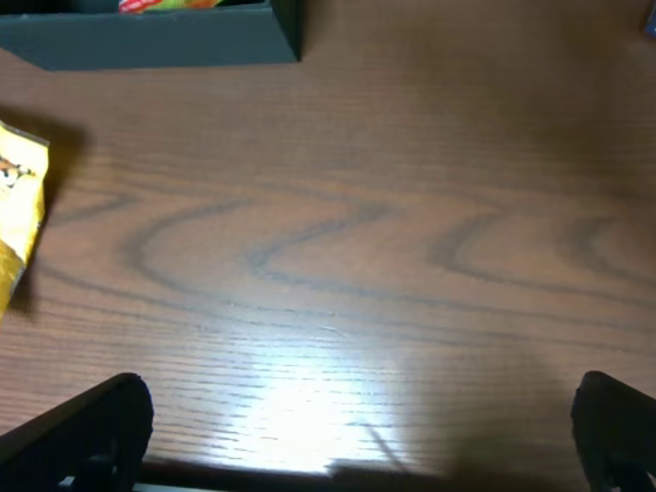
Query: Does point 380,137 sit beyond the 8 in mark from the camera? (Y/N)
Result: Y
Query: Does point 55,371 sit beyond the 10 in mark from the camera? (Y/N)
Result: Y
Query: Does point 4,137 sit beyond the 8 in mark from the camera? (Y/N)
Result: Y
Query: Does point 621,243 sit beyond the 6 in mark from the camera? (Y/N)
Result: Y
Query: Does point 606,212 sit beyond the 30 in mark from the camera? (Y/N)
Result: N
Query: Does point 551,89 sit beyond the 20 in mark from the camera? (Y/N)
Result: N
